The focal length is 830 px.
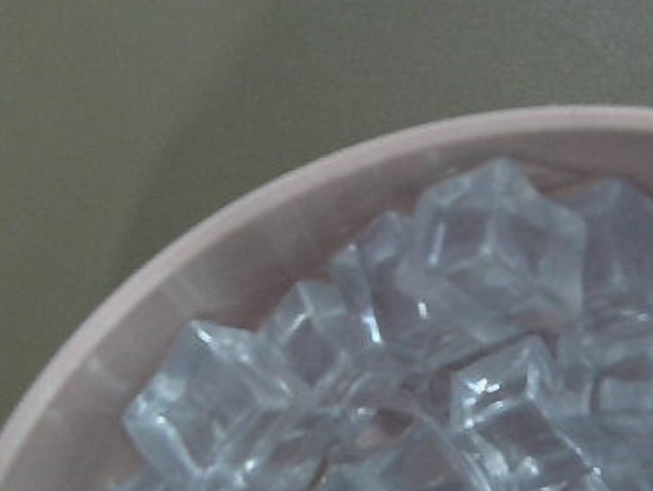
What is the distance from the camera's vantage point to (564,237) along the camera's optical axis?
0.137 metres

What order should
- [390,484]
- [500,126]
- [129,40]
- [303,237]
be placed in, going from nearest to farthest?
[500,126]
[303,237]
[390,484]
[129,40]

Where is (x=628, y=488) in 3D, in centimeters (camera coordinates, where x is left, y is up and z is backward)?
(-5.9, -4.7, -15.5)

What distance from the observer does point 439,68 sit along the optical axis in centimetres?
21.7

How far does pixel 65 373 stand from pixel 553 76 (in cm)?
14.5

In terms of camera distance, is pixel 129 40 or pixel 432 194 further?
pixel 129 40

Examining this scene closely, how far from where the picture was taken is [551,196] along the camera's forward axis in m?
0.139

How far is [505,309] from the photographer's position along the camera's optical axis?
141mm

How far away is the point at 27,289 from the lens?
229mm

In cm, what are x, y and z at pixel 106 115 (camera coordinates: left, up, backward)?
(5.8, 3.4, -22.8)

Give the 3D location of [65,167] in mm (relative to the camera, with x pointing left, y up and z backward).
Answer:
(69, 21, -229)

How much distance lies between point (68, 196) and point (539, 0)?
0.135 m

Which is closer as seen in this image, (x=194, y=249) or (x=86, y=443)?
(x=194, y=249)

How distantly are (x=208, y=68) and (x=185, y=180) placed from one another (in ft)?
0.099

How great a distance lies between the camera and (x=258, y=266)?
14.5cm

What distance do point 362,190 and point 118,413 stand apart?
2.45 inches

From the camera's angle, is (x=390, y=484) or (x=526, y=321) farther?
(x=390, y=484)

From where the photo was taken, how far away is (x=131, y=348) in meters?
0.139

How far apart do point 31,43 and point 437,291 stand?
0.479ft

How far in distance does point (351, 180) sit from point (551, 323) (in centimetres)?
4.8

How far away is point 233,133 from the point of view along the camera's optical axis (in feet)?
0.734

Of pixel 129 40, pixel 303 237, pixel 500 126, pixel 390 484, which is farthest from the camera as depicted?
pixel 129 40

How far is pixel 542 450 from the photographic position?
15.9 cm
